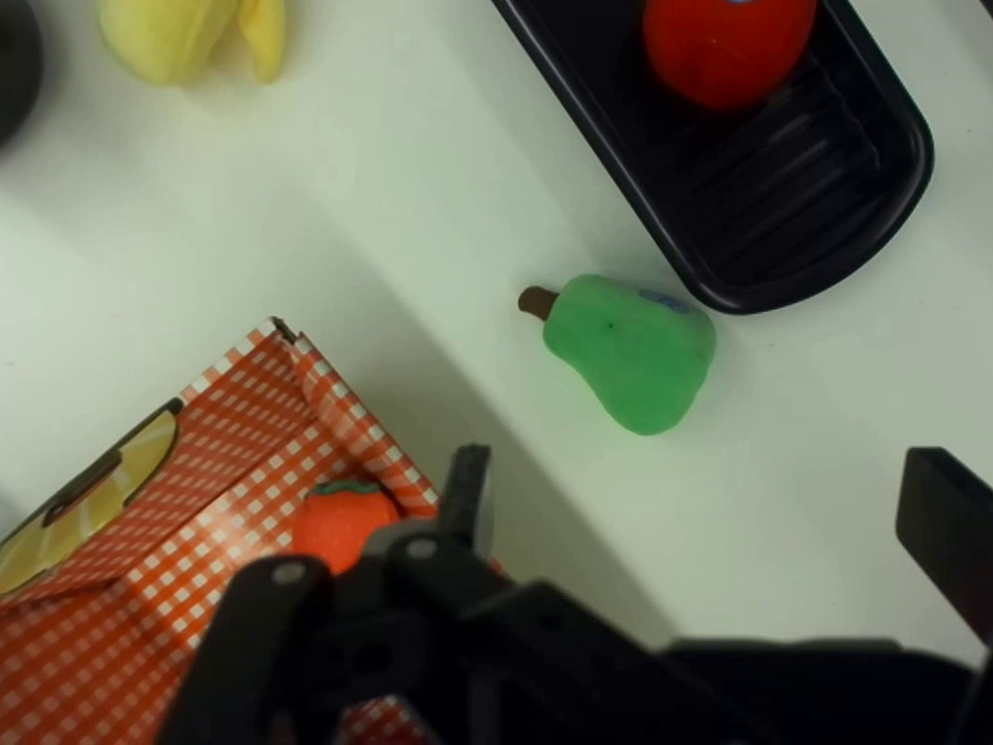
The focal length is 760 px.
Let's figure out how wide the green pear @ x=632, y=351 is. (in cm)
5.5cm
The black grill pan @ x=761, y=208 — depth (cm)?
40.3cm
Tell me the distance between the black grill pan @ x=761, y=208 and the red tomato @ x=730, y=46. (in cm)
9.3cm
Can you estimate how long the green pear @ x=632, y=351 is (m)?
0.081m
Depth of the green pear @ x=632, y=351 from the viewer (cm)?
34.3cm
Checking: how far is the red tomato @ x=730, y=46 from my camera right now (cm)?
33.9cm
